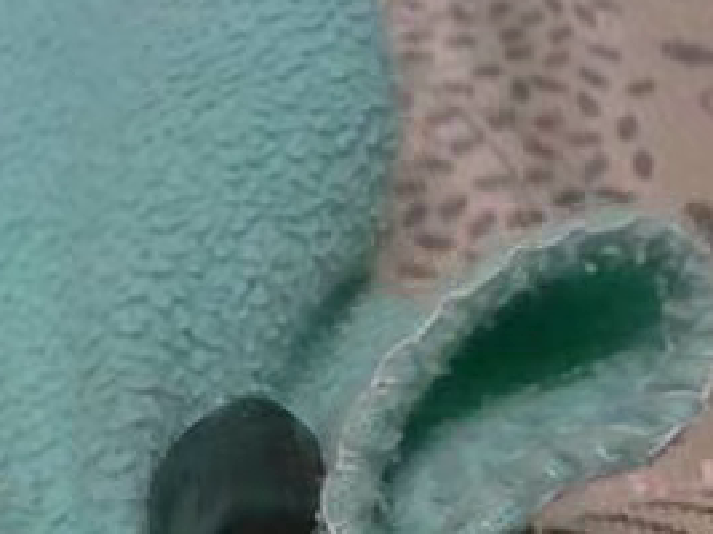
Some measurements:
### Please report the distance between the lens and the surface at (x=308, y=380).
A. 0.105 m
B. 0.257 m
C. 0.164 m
A

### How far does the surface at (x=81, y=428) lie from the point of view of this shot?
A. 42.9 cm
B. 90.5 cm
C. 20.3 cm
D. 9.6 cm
D

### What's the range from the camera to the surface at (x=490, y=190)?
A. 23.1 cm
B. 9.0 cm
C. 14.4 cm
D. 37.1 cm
C

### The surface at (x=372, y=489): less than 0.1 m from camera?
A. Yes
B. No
A

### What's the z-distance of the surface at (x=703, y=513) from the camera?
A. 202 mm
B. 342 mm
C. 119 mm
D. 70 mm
C

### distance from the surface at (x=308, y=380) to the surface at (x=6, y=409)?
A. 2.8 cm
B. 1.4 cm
A

